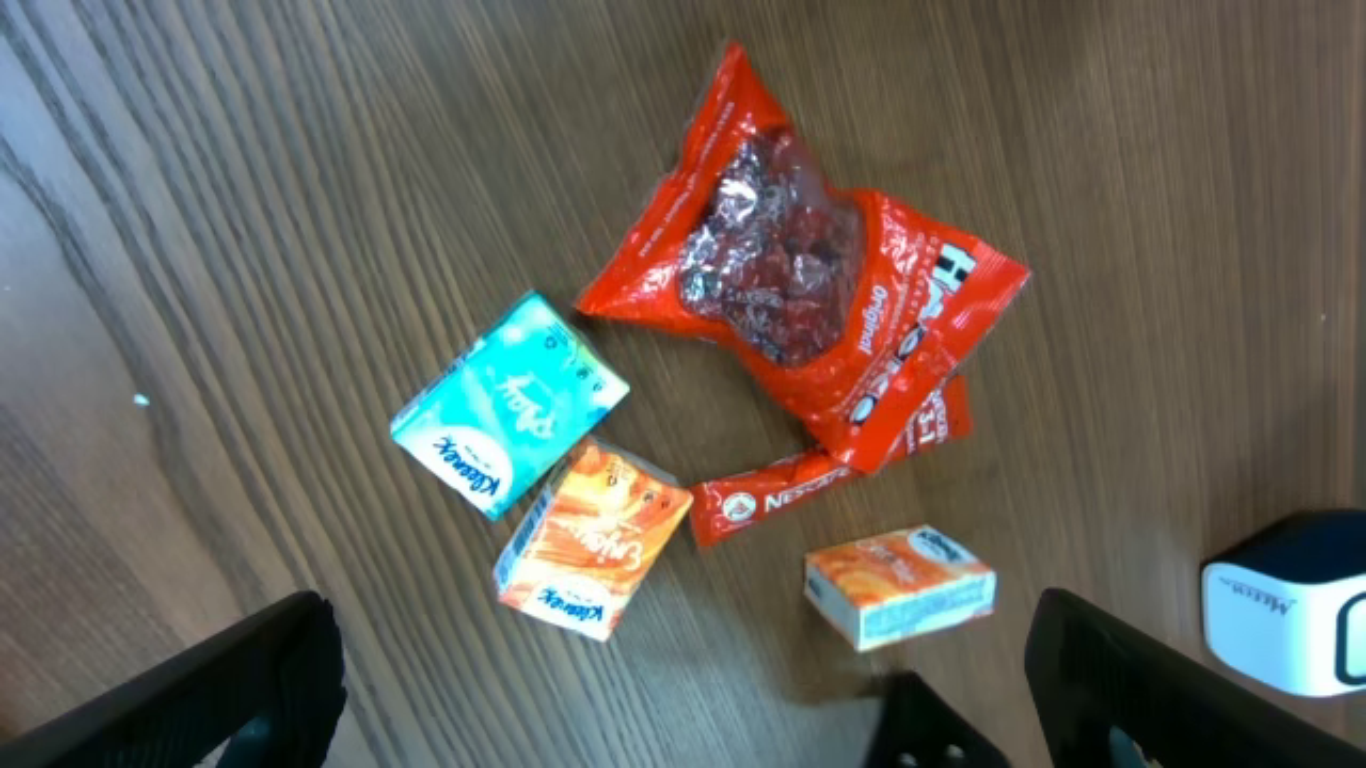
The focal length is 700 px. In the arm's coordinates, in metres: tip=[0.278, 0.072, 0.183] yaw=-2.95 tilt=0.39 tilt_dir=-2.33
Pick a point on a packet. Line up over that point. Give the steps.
Packet: at (790, 267)
Spot straight below the gripper: (533, 374)
Offset right in the picture: about 0.098 m
Offset up in the picture: about 0.038 m
Picture right, in the arm's axes = (cos(yaw), sin(yaw)) = (cos(-2.95), sin(-2.95)) = (-0.982, -0.190)
Picture up, in the arm's axes = (-sin(yaw), cos(yaw)) = (0.190, -0.982)
Move = offset right * picture right + offset up * picture up = 0.098 * (-0.982, -0.190) + 0.038 * (0.190, -0.982) = (-0.089, -0.056) m
Target = tip + move = (0.278, 0.072) + (-0.089, -0.056) = (0.189, 0.016) m
Length of the move = sqrt((-0.089)^2 + (-0.056)^2) = 0.105 m
Lined up before the move (within 0.02 m)? 0.105 >= 0.02, so no
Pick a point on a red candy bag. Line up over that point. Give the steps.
Red candy bag: at (737, 500)
Spot straight below the gripper: (533, 374)
Offset right in the picture: about 0.092 m
Offset up in the picture: about -0.069 m
Picture right, in the arm's axes = (cos(yaw), sin(yaw)) = (cos(-2.95), sin(-2.95)) = (-0.982, -0.190)
Picture up, in the arm's axes = (-sin(yaw), cos(yaw)) = (0.190, -0.982)
Move = offset right * picture right + offset up * picture up = 0.092 * (-0.982, -0.190) + (-0.069) * (0.190, -0.982) = (-0.103, 0.050) m
Target = tip + move = (0.278, 0.072) + (-0.103, 0.050) = (0.175, 0.122) m
Length of the move = sqrt((-0.103)^2 + 0.050^2) = 0.114 m
Lined up before the move (within 0.02 m)? 0.114 >= 0.02, so no
